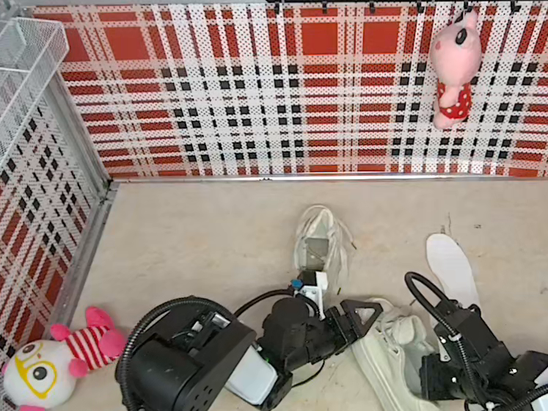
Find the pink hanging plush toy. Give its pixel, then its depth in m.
(456, 48), 0.917 m
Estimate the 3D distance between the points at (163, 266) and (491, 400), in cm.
71.2
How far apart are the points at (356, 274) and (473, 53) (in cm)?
46.8
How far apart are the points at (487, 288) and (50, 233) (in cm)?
87.7
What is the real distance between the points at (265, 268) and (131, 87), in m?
0.46
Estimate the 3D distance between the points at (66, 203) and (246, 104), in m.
0.44
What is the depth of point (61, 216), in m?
1.12
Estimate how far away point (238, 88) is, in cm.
110.0
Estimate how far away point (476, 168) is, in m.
1.27
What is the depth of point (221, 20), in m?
0.98
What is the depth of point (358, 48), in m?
1.03
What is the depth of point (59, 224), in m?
1.11
